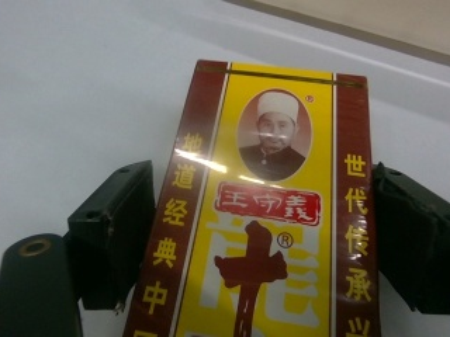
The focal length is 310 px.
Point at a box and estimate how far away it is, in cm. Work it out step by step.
Position in the image: (259, 264)
Edge pixels: (161, 198), (371, 198)
Size in the image = 371 - 161 = 210 px
Actual size ≈ 5.5 cm
Depth = focal length · actual size / size in the image = 310 · 5.5 / 210 = 8.1 cm
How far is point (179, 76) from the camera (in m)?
0.135
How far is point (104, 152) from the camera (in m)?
0.118
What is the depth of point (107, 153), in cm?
11.8
